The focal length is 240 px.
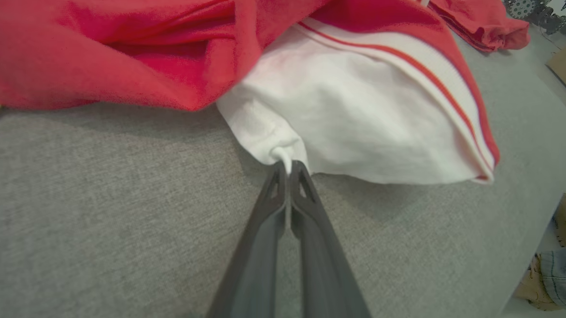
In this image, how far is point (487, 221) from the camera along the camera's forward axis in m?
0.164

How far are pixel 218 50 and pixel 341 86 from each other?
0.063 m

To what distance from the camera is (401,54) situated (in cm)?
9.7

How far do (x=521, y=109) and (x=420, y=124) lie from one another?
0.937 ft

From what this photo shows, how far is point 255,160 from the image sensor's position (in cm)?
12.1

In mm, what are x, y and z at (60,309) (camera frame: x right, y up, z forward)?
(-76, -51, 75)

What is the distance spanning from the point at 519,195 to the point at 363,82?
20.1cm

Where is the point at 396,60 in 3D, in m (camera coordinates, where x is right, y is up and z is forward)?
(0.046, 0.040, 0.094)

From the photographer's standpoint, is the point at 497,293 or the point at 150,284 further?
the point at 497,293

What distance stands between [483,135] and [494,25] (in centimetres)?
31.3

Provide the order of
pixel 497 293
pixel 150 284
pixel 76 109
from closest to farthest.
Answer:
pixel 150 284
pixel 76 109
pixel 497 293

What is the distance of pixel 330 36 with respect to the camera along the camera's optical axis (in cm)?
12.0

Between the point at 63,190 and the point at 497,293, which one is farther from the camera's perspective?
the point at 497,293

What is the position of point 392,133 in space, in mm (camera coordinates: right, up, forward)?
(43, 10, 92)

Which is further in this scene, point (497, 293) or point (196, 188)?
point (497, 293)

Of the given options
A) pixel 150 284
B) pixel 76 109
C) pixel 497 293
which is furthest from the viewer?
pixel 497 293

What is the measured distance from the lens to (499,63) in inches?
12.17

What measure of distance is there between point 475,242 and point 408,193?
2.40 inches

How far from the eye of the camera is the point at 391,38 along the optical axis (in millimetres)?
104

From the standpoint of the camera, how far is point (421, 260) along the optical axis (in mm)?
130

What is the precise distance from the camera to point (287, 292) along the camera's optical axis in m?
0.100

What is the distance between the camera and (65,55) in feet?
0.279

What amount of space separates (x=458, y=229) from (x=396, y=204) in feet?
0.169
